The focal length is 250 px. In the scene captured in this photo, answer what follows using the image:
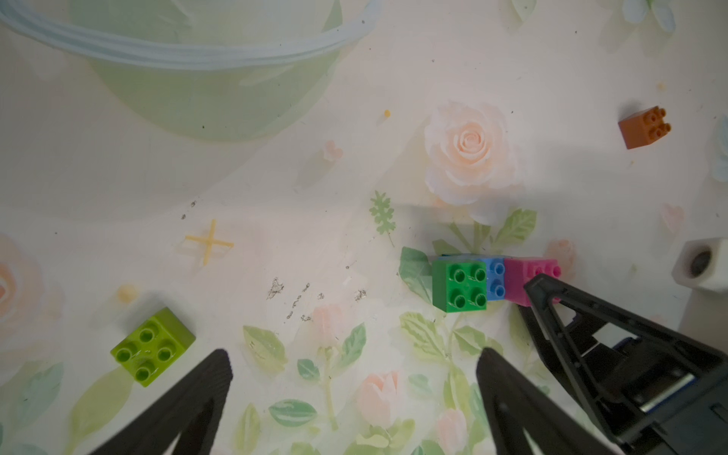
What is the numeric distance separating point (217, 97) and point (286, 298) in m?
0.161

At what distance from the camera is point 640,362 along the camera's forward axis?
0.473 ft

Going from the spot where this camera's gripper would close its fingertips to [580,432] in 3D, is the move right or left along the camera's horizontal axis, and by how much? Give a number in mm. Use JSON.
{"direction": "right", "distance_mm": 56}

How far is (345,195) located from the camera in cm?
22.3

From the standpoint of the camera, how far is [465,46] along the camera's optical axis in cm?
25.5

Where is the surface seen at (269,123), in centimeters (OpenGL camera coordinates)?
(-7.2, 7.5, -21.1)

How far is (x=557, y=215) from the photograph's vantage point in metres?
0.271

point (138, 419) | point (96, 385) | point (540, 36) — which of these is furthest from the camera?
point (540, 36)

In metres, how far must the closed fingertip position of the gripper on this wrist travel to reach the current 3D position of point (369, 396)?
0.155

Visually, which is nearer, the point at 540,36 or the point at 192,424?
the point at 192,424

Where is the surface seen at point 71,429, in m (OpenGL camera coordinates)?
(-0.194, -0.135, -0.174)

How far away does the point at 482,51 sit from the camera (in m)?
0.259

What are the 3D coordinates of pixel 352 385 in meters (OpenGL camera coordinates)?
(-0.004, -0.132, -0.217)

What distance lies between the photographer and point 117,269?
0.184 m

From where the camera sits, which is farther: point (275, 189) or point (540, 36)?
point (540, 36)

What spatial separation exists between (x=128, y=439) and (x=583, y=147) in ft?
1.304

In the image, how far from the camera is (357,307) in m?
0.221

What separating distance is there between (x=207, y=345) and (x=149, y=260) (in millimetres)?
73

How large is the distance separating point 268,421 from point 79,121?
0.828ft

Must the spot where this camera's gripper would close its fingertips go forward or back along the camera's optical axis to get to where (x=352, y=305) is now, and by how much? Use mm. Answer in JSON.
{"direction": "forward", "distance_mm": 124}

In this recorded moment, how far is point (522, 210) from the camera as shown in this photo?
0.262 meters

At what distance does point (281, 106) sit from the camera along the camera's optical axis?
8.43 inches

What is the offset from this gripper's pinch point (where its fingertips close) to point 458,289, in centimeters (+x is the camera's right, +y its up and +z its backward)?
(7.2, 0.4, -8.5)

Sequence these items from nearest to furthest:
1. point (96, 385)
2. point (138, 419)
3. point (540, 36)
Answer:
point (138, 419)
point (96, 385)
point (540, 36)

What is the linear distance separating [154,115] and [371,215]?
18.4cm

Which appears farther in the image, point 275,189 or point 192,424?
point 275,189

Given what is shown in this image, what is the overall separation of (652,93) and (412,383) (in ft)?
1.401
